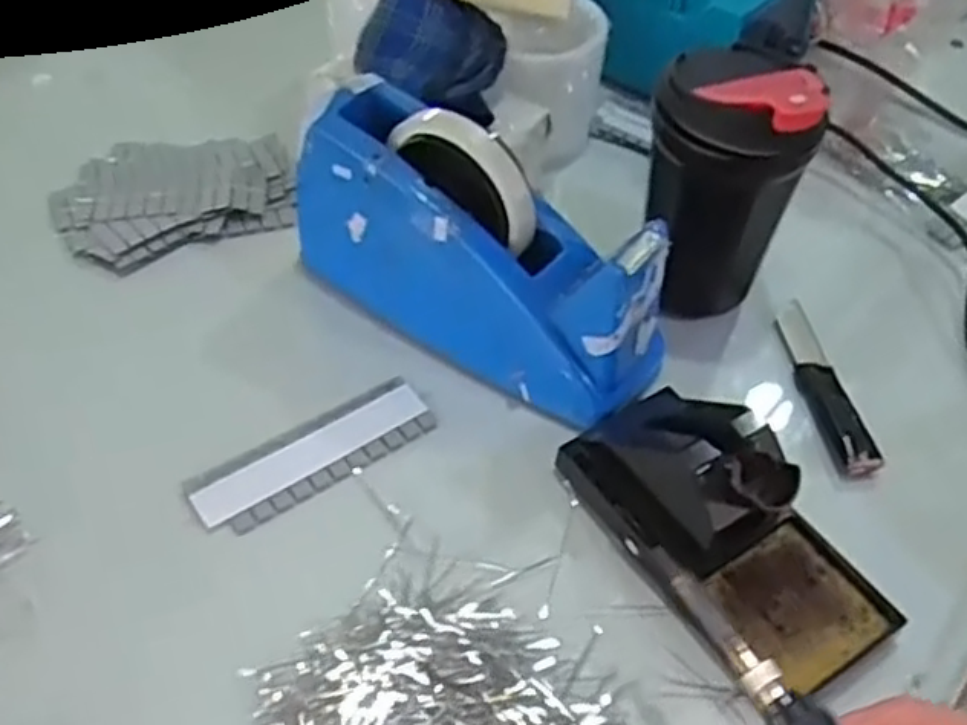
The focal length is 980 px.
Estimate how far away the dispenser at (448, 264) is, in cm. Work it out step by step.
Opposite edges: (298, 161), (664, 349)
Actual span across the view ≈ 21.6 cm
Apparent span = √((664 − 298)² + (349 − 161)²) = 411 px
Depth = focal length × actual span ÷ apparent span = 980 × 21.6 ÷ 411 = 51.5 cm
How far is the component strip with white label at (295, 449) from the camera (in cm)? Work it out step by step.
Opposite edges: (195, 514), (424, 401)
Actual span across the view ≈ 12.8 cm
Apparent span = √((424 − 195)² + (514 − 401)²) = 255 px
Depth = focal length × actual span ÷ apparent span = 980 × 12.8 ÷ 255 = 49.2 cm
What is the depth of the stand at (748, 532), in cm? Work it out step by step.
Opposite edges: (630, 403), (837, 678)
Actual span across the view ≈ 15.6 cm
Apparent span = √((837 − 630)² + (678 − 403)²) = 344 px
Depth = focal length × actual span ÷ apparent span = 980 × 15.6 ÷ 344 = 44.4 cm
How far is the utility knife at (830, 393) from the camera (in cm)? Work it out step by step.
Opposite edges: (782, 309), (867, 476)
Actual span across the view ≈ 10.2 cm
Apparent span = √((867 − 782)² + (476 − 309)²) = 187 px
Depth = focal length × actual span ÷ apparent span = 980 × 10.2 ÷ 187 = 53.5 cm
